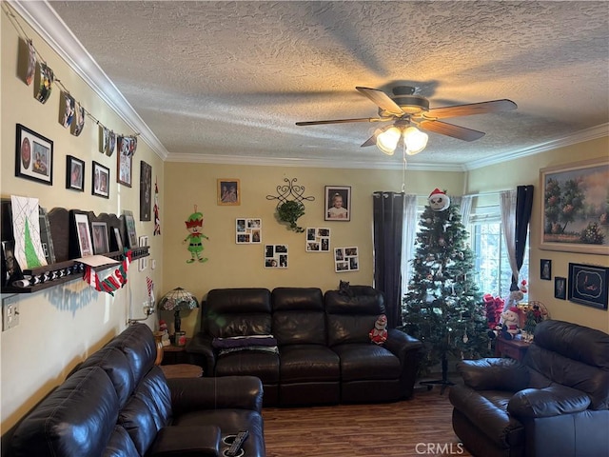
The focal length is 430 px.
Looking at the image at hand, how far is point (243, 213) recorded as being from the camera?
539 cm

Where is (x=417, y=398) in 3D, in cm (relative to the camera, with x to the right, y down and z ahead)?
(119, 179, 455)

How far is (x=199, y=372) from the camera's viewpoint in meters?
3.75

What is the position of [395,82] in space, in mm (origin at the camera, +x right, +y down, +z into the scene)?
(542, -871, 2574)

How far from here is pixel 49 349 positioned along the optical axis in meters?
2.02

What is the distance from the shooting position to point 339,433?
147 inches

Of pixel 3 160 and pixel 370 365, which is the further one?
pixel 370 365

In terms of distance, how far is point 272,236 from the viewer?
5445 millimetres

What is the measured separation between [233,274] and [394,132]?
3.29 metres

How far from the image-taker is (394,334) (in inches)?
191

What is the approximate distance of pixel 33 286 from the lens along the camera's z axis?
1648 millimetres

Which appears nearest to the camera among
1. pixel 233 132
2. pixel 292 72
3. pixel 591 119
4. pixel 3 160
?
pixel 3 160

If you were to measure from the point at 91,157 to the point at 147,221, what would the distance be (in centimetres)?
167

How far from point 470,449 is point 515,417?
1.95 ft

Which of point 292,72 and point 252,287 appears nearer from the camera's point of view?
point 292,72

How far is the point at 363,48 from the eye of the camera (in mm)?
2104

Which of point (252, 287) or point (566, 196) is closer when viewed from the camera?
point (566, 196)

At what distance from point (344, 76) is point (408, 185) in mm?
3473

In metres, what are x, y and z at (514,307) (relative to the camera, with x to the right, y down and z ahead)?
(2.17, 0.82, 4.47)

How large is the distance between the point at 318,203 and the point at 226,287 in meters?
1.57

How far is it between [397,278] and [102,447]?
4.22 meters

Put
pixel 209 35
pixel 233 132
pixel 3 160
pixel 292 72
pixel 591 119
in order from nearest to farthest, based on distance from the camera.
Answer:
pixel 3 160 → pixel 209 35 → pixel 292 72 → pixel 591 119 → pixel 233 132

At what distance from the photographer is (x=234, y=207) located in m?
5.38
